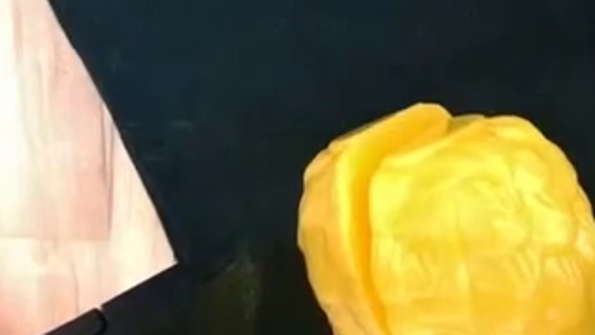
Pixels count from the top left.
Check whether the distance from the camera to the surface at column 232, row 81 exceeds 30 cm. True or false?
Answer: false
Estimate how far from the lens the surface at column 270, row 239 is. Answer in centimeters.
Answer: It's about 13.5 cm away.
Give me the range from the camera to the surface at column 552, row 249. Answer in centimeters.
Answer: Somewhere near 9.3 cm.
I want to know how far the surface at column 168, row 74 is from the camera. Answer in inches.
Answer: 5.4 in from the camera.
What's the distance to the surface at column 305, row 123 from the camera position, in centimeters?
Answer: The depth is 13.1 cm.
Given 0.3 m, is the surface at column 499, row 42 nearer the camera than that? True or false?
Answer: true
